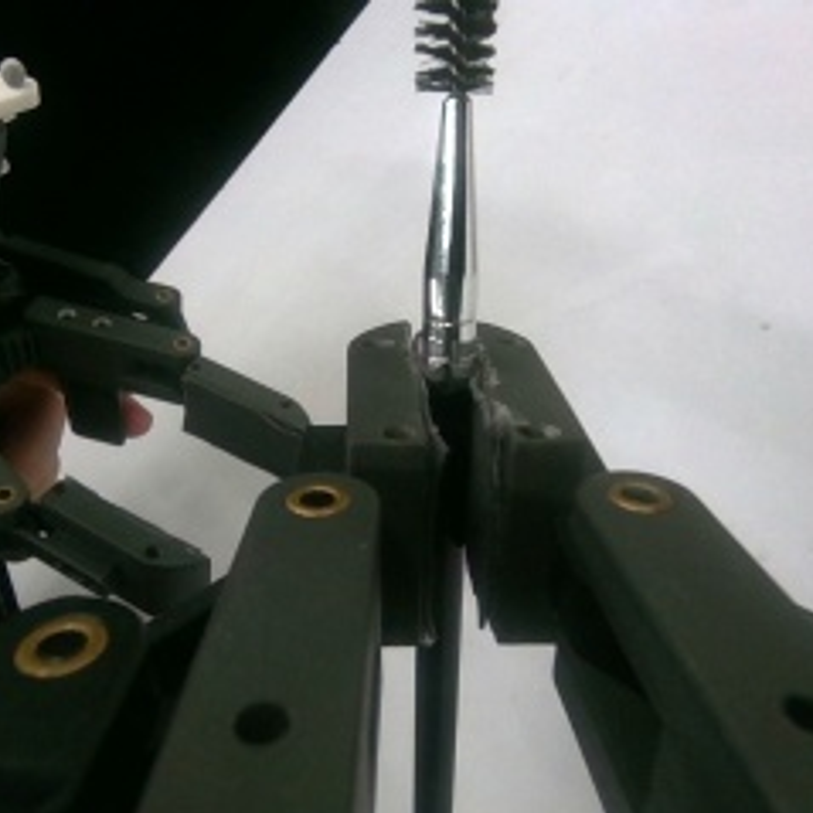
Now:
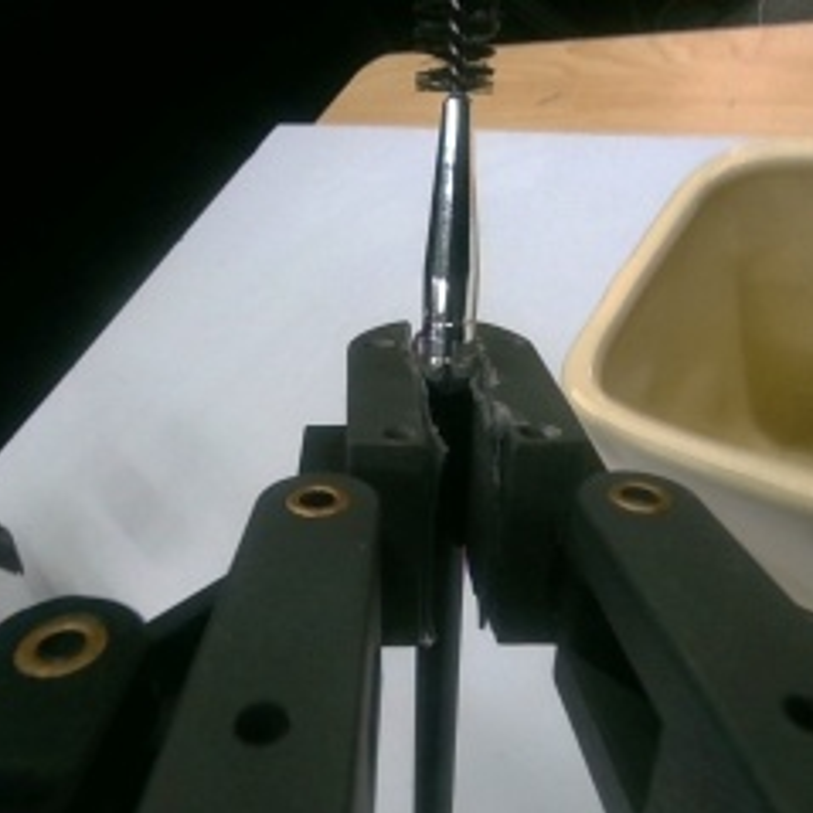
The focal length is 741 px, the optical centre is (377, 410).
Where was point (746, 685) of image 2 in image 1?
on the gripper
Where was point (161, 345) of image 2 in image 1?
[326, 141]
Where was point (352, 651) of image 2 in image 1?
on the gripper
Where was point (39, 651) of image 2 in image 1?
on the gripper
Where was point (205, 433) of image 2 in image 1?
[392, 214]
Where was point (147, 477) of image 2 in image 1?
[323, 270]
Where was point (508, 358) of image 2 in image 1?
on the gripper
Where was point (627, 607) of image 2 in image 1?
on the gripper
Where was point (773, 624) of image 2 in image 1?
on the gripper
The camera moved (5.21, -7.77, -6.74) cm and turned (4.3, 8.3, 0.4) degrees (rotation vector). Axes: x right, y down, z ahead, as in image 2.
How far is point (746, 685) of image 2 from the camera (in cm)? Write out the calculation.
Same point in image 1: it moves with the camera, so can't triangulate
Depth ≈ 5.3 cm
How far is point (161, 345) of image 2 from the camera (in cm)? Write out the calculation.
Same point in image 1: (326, 141)
Lens distortion: small
Without the rotation = (326, 141) rotated by (-4.3, -8.3, -0.4) degrees = (217, 198)
Disparity in y = 198 − 345 = -147 px
Pixels from centre = 198 − 410 = -212 px
Depth = (focal length × move down − pixels from centre × move ahead) / disparity = (741 × (-7.77) − (-212) × (-6.74)) / (-147) = (-5757.57 − 1428.88) / (-147) = -7186.45 / (-147) = 48.9 cm
